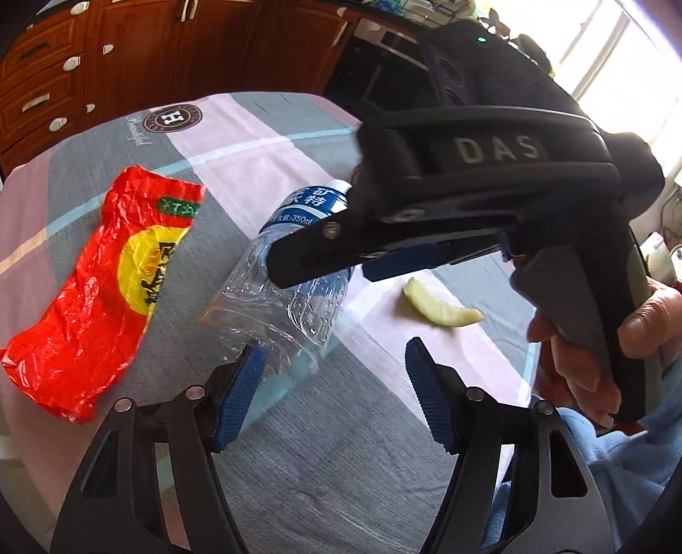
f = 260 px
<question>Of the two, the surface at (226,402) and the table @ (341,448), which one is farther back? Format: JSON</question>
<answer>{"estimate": "table @ (341,448)"}</answer>
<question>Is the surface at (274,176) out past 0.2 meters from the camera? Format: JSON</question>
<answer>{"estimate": true}</answer>
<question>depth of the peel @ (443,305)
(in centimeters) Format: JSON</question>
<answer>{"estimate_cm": 22.9}</answer>
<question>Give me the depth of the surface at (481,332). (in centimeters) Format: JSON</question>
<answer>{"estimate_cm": 24.1}</answer>
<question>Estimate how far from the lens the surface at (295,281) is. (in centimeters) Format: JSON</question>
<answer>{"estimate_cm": 9.5}</answer>
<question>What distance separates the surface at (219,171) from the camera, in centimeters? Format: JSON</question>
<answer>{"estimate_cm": 22.2}</answer>
